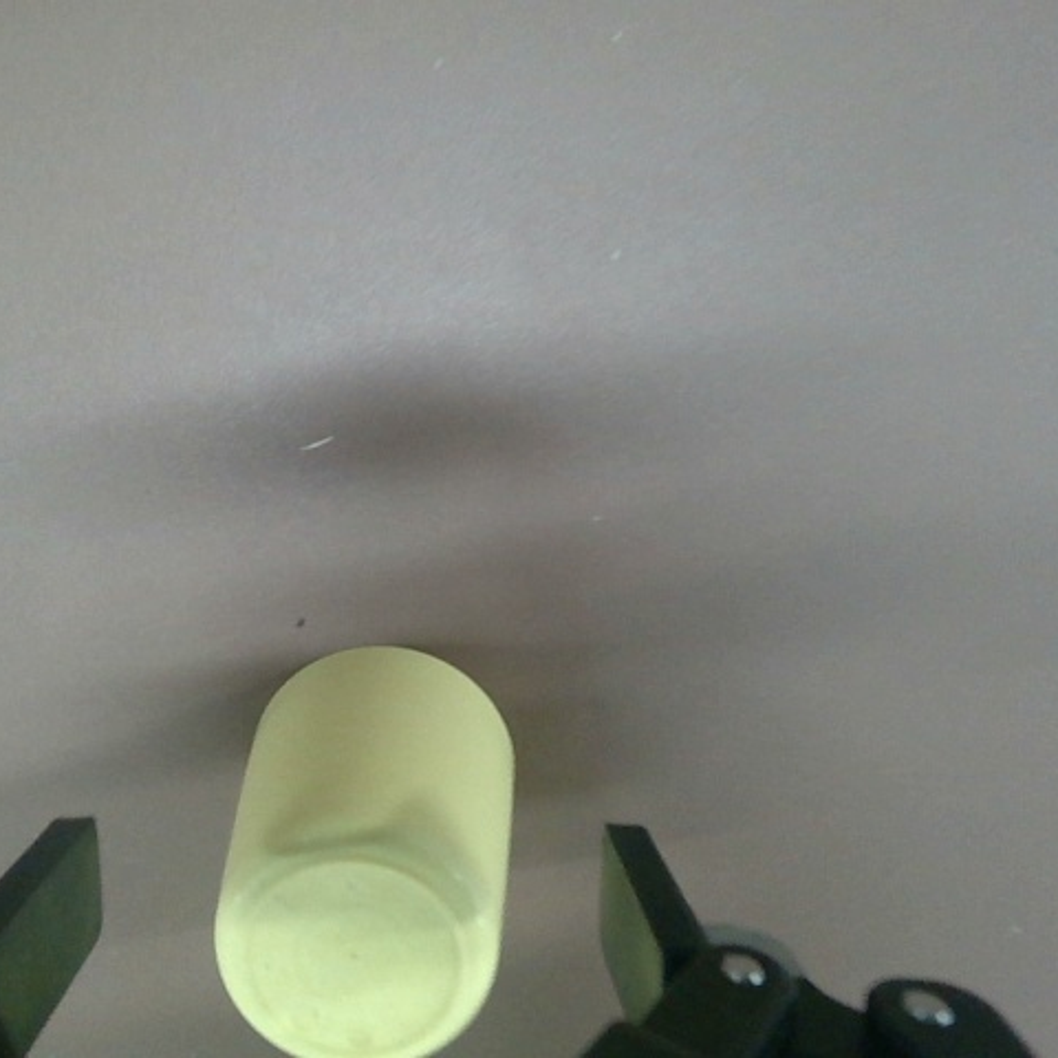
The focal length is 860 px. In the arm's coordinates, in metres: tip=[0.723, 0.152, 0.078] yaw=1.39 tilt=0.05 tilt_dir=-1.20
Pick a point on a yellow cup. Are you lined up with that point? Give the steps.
Yellow cup: pixel (369, 882)
Going straight down, the gripper lands at: (359, 842)
Offset right in the image ~ 0.003 m
Offset up in the image ~ -0.003 m
Image right, in the arm's axes = (cos(yaw), sin(yaw)) = (cos(1.39), sin(1.39)) = (0.180, 0.984)
Image up, in the arm's axes = (-sin(yaw), cos(yaw)) = (-0.984, 0.180)
Move = offset right * image right + offset up * image up = 0.003 * (0.180, 0.984) + (-0.003) * (-0.984, 0.180) = (0.003, 0.002) m
New position = tip + move = (0.723, 0.152) + (0.003, 0.002) = (0.726, 0.154) m
Distance to move = sqrt(0.003**2 + 0.002**2) = 0.004 m
Lined up (within 0.02 m)? 0.004 < 0.02, so yes
